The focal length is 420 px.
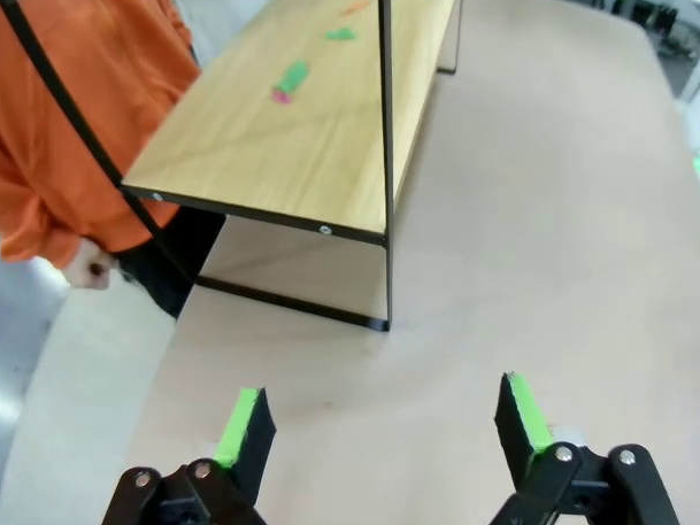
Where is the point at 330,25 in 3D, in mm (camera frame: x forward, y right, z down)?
(360, -19, -230)

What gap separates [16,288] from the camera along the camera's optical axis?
4.559 feet

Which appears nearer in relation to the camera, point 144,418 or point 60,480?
point 144,418

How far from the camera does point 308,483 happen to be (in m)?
0.31

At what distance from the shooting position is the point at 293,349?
37.2cm

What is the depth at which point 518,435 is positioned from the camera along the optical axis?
0.350ft

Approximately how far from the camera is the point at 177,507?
86 mm

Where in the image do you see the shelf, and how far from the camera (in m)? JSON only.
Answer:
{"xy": [283, 145], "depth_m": 0.277}

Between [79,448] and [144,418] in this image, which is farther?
[79,448]

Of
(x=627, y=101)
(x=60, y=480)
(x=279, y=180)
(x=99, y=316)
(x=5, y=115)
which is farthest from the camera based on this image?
(x=99, y=316)

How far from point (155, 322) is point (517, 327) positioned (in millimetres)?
1221

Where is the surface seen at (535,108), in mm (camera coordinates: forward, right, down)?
(513, 257, -214)

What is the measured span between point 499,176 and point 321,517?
399mm

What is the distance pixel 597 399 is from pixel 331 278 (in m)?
0.28

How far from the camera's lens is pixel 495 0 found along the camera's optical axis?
68.3 cm

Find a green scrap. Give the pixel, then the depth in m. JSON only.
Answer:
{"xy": [291, 77], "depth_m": 0.319}

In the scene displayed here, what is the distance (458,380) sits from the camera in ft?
1.14

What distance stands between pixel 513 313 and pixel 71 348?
147.2cm

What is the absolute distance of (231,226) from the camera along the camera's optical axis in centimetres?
44.7
